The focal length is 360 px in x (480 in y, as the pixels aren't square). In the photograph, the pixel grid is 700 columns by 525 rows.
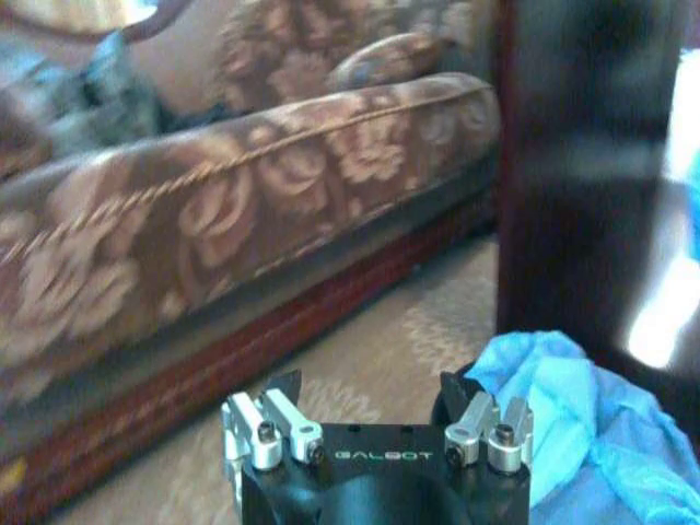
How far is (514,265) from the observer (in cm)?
70.1

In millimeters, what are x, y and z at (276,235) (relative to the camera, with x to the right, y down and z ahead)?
(-153, -44, 686)

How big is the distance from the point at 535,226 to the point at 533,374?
0.379 meters

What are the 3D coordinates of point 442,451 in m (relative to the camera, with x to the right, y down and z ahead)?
(0.031, 0.050, 0.128)

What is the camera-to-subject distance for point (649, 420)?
337mm

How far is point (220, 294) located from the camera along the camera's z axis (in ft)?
2.115

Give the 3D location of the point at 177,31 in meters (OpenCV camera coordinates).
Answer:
(-0.679, -0.674, 1.350)

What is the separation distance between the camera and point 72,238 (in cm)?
50.7

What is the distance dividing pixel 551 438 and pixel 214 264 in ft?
1.759

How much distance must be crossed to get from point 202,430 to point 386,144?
0.636 m

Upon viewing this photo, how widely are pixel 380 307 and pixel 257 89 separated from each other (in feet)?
2.333

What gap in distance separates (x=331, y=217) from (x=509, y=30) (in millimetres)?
414

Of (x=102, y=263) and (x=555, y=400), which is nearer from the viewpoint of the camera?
(x=555, y=400)

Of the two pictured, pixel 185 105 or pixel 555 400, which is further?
pixel 185 105

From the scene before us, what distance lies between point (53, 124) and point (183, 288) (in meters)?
0.605

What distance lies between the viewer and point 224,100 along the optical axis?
3.914ft

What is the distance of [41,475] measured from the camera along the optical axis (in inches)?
22.46

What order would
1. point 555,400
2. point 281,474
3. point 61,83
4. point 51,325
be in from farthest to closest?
1. point 61,83
2. point 51,325
3. point 555,400
4. point 281,474

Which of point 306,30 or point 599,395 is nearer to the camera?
point 599,395

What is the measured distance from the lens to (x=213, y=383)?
2.380 ft

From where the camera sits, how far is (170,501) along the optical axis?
0.655m

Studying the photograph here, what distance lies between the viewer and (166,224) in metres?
0.578

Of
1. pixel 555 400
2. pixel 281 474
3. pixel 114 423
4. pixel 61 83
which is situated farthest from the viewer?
pixel 61 83
